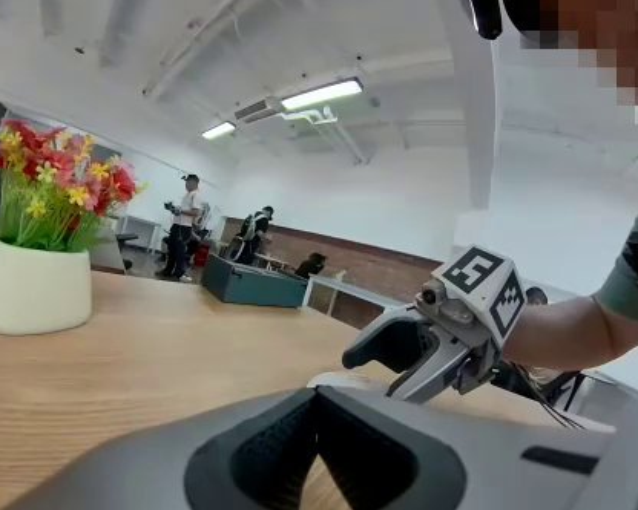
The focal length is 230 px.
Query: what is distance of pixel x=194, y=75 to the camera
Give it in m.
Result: It's 3.272m away.
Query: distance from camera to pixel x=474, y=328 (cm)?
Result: Its depth is about 19.9cm.
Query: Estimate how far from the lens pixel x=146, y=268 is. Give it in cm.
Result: Roughly 316.9cm.
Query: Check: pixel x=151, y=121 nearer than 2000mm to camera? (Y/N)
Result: N
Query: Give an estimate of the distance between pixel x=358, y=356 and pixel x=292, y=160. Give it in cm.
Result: Roughly 502.9cm in a straight line.
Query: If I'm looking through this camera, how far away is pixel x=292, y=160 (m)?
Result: I'd estimate 4.765m.
